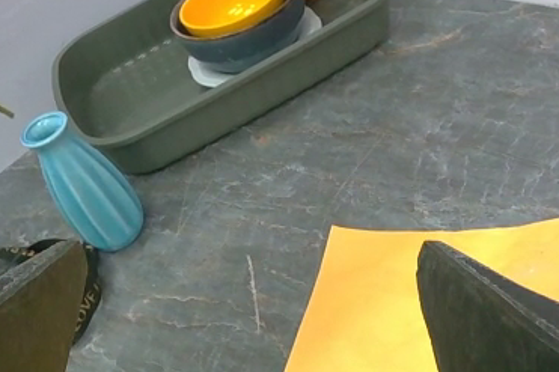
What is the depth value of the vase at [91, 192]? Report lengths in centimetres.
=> Close to 45.4 cm.
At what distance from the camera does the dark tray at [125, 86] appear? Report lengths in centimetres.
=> About 69.8 cm from the camera.
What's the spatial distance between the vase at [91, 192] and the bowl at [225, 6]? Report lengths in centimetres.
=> Just about 26.1 cm.
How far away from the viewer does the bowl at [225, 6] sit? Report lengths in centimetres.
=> Its depth is about 60.9 cm.
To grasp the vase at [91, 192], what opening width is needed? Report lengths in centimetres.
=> 5.1 cm or so.
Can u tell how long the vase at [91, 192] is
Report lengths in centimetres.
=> My estimate is 12.4 cm.
